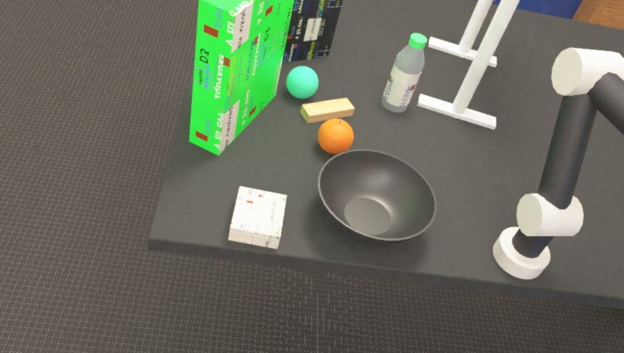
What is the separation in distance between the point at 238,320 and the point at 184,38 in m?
1.380

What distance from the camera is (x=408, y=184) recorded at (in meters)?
0.958

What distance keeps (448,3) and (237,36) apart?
2.878 feet

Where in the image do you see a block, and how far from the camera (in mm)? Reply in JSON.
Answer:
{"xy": [327, 110], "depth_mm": 1082}

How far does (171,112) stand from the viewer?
2190 millimetres

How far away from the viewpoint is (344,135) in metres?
0.992

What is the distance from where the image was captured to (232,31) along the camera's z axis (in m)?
0.805

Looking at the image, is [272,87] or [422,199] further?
[272,87]

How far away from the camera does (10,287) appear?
1577 mm

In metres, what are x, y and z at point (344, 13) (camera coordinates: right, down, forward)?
(0.077, -0.383, 1.381)

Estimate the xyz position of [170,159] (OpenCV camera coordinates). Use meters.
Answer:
(-0.227, -0.028, 0.943)

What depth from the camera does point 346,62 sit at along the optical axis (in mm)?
1238

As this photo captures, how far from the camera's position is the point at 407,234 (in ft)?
2.955

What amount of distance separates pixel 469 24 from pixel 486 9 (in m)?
0.049

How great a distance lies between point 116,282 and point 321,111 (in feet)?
2.976

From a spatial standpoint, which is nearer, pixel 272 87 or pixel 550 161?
pixel 550 161

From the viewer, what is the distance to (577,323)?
1875 mm

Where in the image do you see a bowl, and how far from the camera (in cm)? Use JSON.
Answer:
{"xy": [376, 197], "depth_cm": 96.8}

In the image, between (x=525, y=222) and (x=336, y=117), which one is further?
(x=336, y=117)
